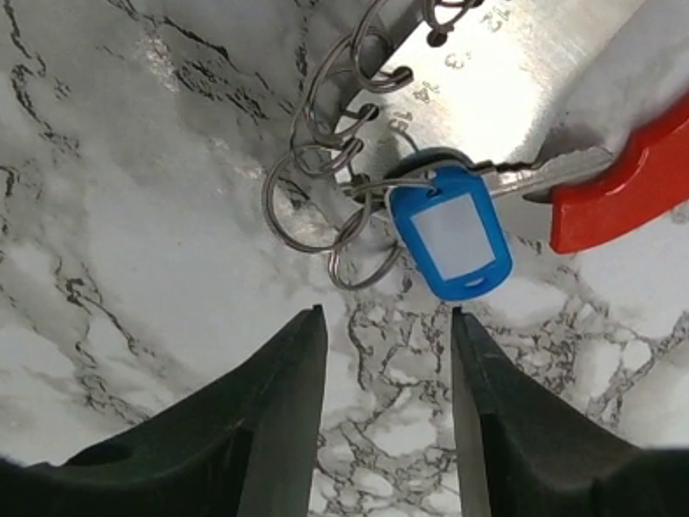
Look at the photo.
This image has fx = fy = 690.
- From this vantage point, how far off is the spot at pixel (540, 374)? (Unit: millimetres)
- Around 218 mm.
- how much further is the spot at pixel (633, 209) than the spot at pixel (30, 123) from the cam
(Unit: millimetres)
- Around 27 mm.
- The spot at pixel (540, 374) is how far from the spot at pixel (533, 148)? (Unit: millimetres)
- Around 95 mm.
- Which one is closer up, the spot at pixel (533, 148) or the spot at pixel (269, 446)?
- The spot at pixel (269, 446).
